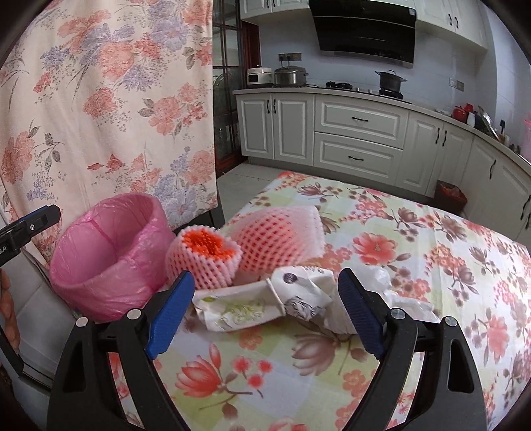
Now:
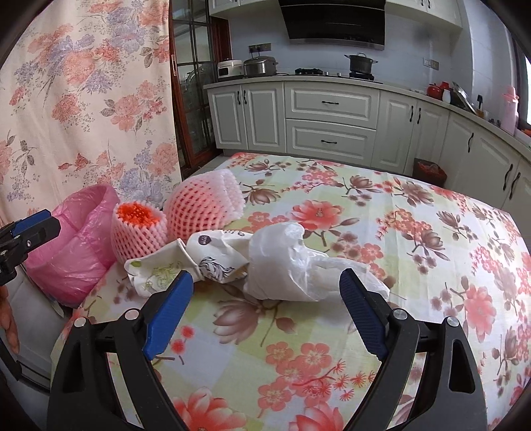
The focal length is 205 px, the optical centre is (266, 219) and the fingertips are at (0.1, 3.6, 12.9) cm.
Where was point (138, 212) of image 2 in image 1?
[208, 241]
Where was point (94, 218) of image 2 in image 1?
[145, 239]
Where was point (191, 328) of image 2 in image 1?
[269, 362]
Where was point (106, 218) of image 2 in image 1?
[159, 239]
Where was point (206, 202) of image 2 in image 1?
[291, 239]
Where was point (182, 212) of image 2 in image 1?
[262, 246]
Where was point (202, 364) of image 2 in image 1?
[282, 396]
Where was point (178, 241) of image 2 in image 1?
[268, 281]
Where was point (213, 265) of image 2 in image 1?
[301, 304]
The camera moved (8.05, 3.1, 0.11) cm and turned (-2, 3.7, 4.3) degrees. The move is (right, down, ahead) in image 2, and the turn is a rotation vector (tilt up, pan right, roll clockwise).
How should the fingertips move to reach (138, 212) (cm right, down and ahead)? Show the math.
Match in image 1: (208, 241)
Lens distortion: too large to triangulate
Estimated depth ≈ 21.7 cm
Right of the camera ≈ -15.8 cm
Down from the camera ≈ -0.8 cm
Offset = (right, down, depth) − fingertips = (-15.8, -0.8, 21.7) − (0.1, 3.6, 12.9) = (-15.9, -4.4, 8.8) cm
Between the fingers? no
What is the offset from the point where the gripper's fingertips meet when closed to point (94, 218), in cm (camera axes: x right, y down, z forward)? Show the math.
Match in image 1: (145, 239)
Lens distortion: too large to triangulate
Estimated depth ≈ 21.5 cm
Right of the camera ≈ -24.5 cm
Down from the camera ≈ -0.1 cm
Offset = (right, down, depth) − fingertips = (-24.5, -0.1, 21.5) − (0.1, 3.6, 12.9) = (-24.6, -3.7, 8.6) cm
Between the fingers? no
